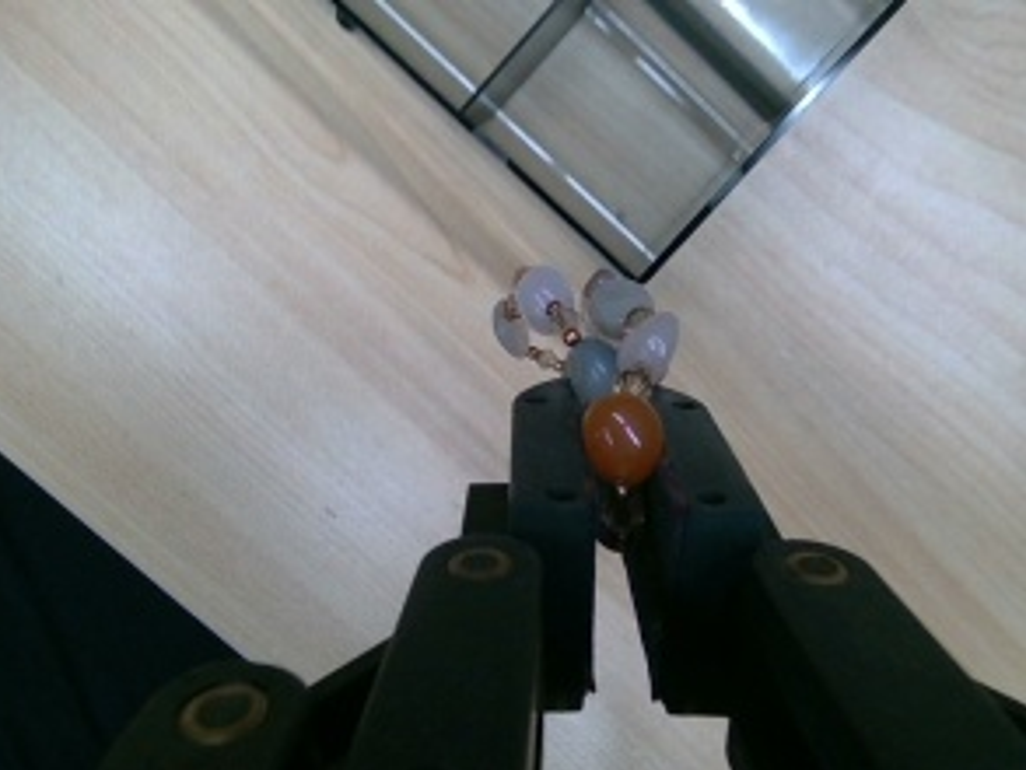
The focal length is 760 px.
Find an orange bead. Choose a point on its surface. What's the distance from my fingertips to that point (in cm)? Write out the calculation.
Where the fingertips would meet: at (601, 463), depth: about 11.2 cm
Orange bead: at (621, 421), depth: about 9.2 cm
Forward = object depth - fingertip depth = 9.2 - 11.2 = -2.0 cm
Right of the fingertips: about 0.1 cm
Down from the fingertips: about -0.6 cm
Total distance = sqrt(forward^2 + right^2 + down^2) = sqrt((-2.0)^2 + 0.1^2 + (-0.6)^2) = 2.1 cm
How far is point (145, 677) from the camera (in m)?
0.275
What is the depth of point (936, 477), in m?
0.228
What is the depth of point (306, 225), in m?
0.218
